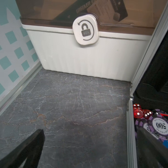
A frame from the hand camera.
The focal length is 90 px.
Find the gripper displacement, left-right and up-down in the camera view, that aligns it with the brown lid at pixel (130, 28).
Right: 0.075 m, then up: 0.091 m
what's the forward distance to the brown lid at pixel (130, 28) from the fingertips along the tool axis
Around 0.133 m
